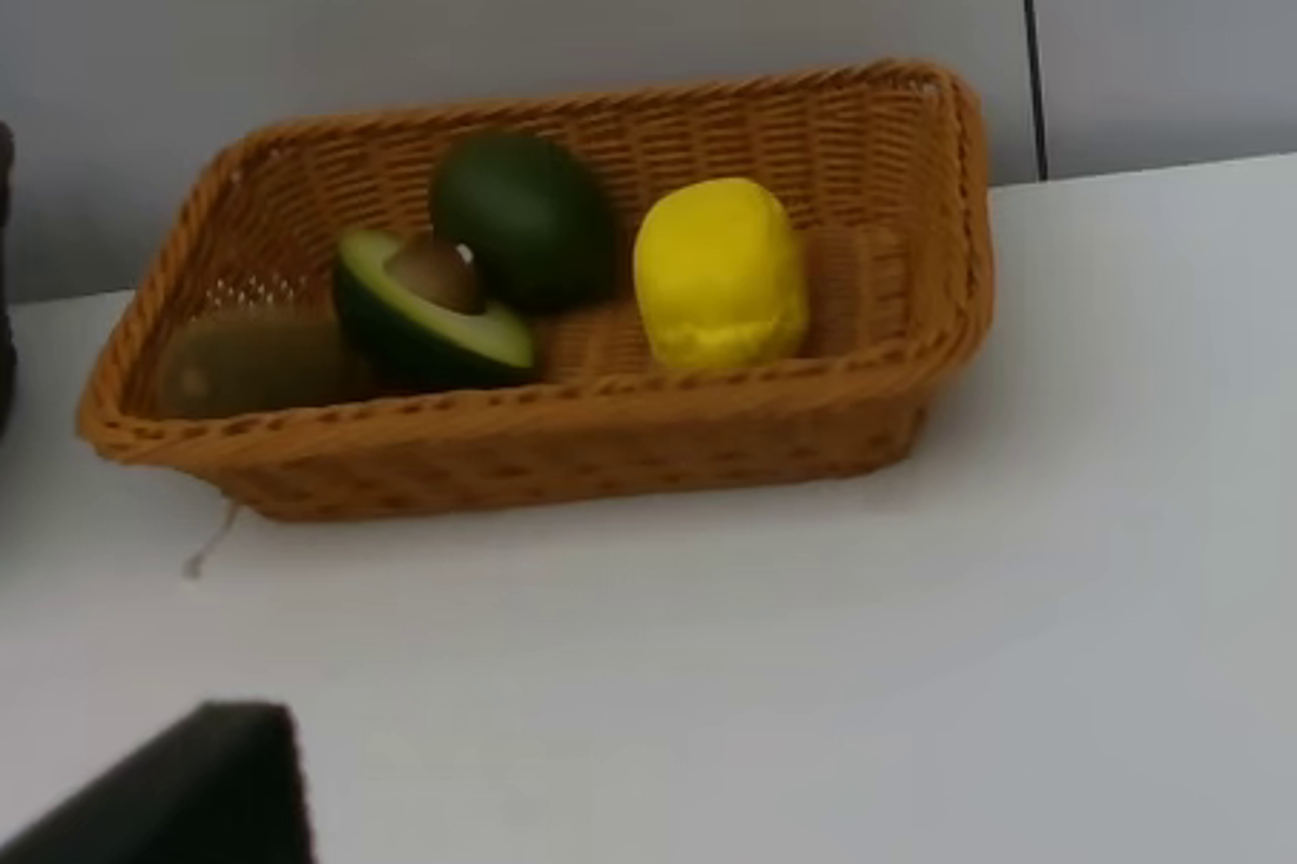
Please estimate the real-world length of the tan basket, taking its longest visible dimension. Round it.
I'd say 12 inches.

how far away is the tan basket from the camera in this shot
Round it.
22 inches, roughly.

